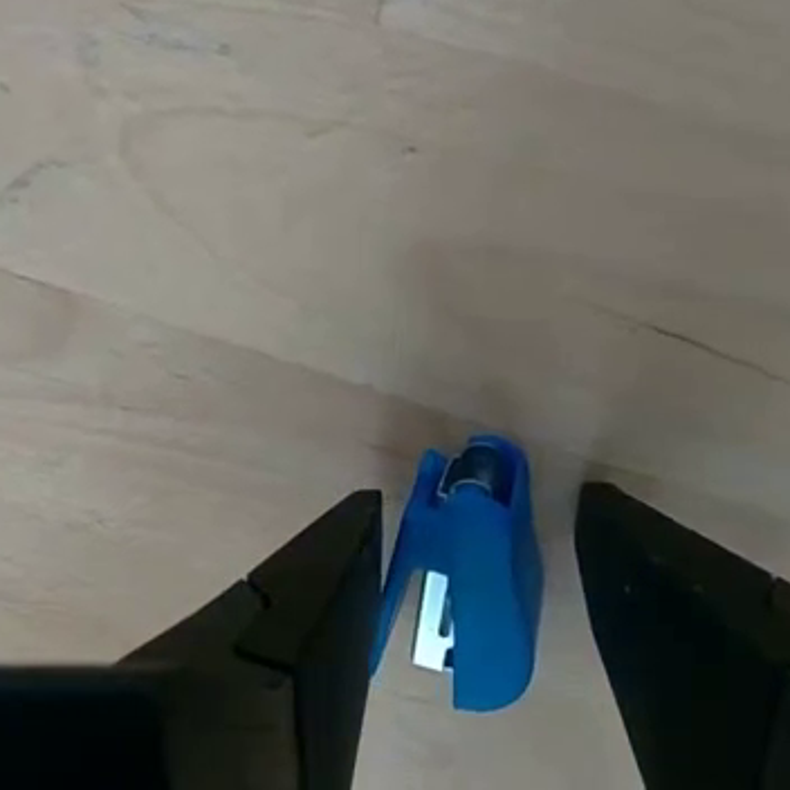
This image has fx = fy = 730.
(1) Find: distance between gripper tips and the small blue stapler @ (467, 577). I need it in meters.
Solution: 0.016m.
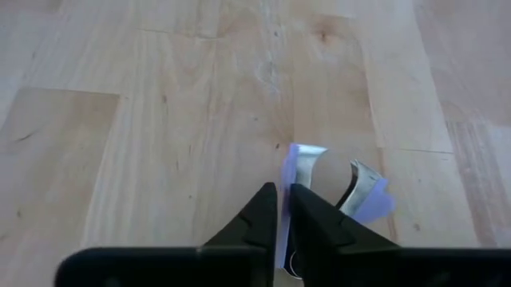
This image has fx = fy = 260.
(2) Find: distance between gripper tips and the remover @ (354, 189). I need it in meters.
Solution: 0.043m.
